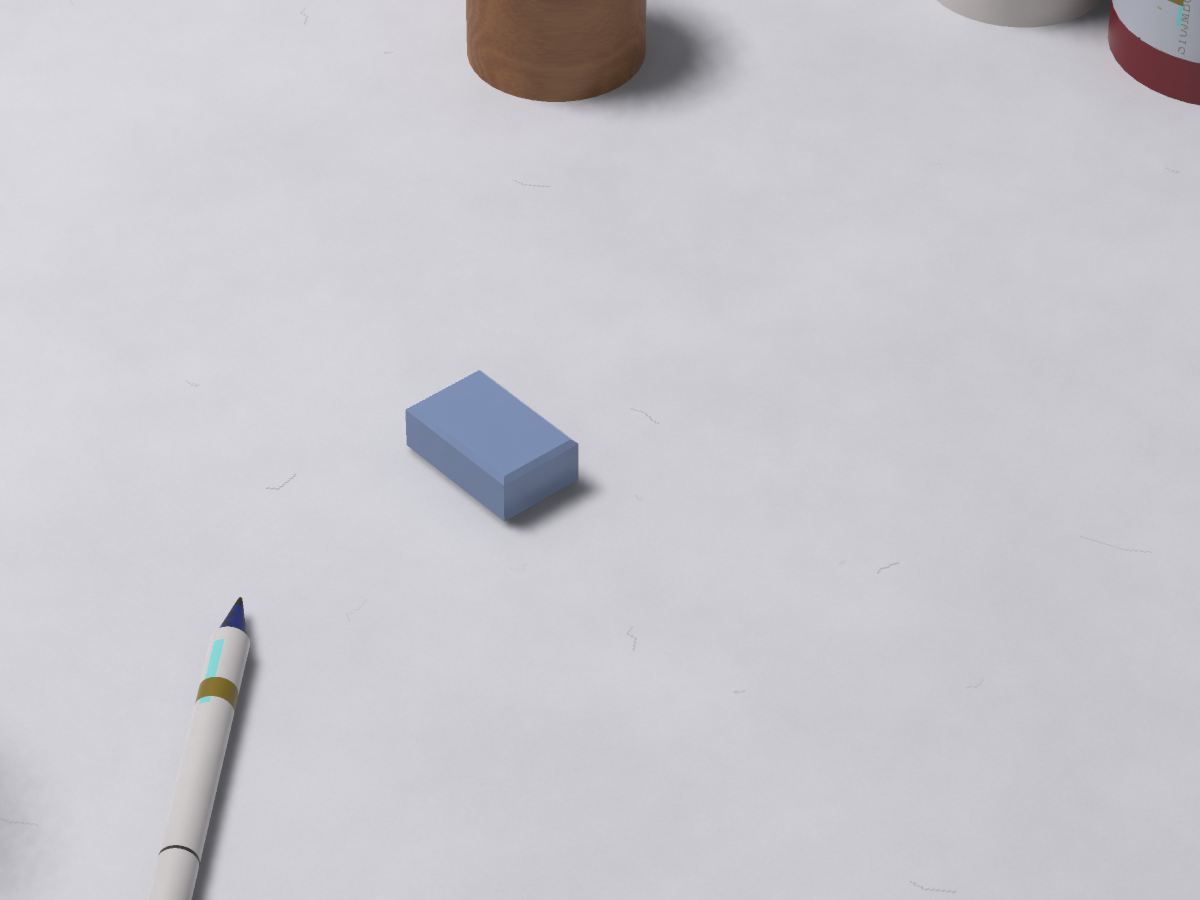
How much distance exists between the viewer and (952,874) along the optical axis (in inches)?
36.93

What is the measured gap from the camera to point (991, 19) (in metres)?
1.209

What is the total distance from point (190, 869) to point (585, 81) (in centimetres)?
33.7

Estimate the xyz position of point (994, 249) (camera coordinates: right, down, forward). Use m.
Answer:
(0.113, -0.057, 1.124)

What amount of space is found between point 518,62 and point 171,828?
32.2cm

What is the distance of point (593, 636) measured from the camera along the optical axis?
100.1 centimetres

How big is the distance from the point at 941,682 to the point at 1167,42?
269 mm

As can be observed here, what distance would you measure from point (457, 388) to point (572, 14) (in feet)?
0.517

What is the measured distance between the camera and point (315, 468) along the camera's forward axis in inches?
41.34

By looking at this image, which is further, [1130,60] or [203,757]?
[1130,60]

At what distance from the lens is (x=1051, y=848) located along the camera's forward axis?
0.945 meters

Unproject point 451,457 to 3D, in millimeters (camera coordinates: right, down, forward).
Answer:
(-39, 2, 1039)

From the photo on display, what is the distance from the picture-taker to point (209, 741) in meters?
0.958

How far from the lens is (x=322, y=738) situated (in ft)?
3.190

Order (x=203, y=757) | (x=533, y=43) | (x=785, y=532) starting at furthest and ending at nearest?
1. (x=533, y=43)
2. (x=785, y=532)
3. (x=203, y=757)

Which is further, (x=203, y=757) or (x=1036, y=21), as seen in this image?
(x=1036, y=21)

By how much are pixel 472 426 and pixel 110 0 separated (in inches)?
9.94

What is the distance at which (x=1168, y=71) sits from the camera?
1176mm

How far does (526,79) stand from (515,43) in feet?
0.041

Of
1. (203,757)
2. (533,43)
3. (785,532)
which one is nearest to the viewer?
(203,757)

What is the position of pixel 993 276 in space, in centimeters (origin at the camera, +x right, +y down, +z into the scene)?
(11.1, -4.9, 111.4)

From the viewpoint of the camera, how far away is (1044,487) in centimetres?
104.5
